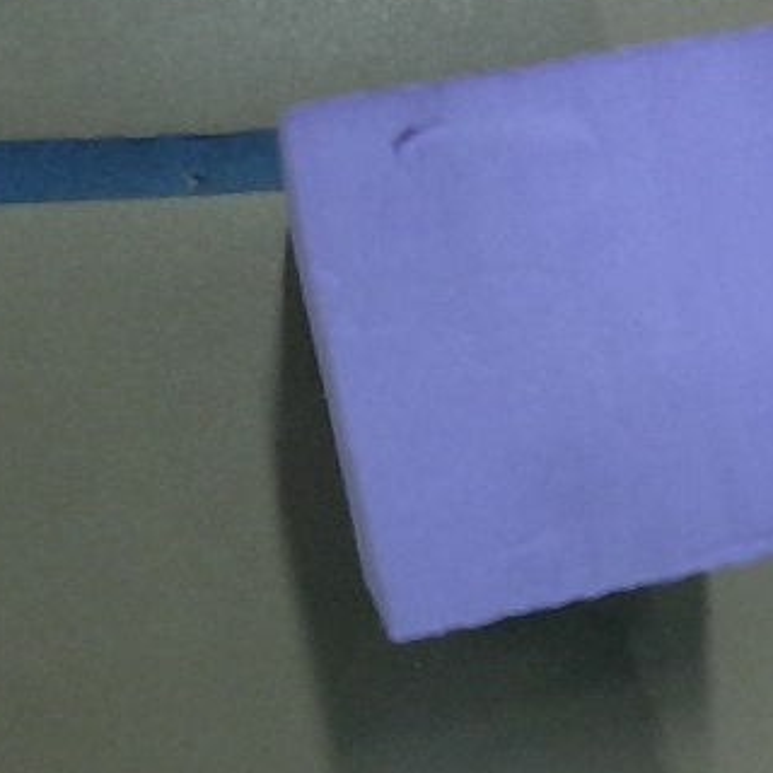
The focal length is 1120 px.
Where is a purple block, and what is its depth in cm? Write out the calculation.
Pixel: (571, 264)
Edge pixels: (530, 68), (636, 586)
Apparent size = sqrt((636 - 530)^2 + (586 - 68)^2) = 529 px
Real size: about 5.9 cm
Distance from the camera = focal length * real size / apparent size = 1120 * 5.9 / 529 = 12.5 cm
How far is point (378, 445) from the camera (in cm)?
12.3
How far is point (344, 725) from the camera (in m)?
0.18
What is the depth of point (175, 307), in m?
0.18
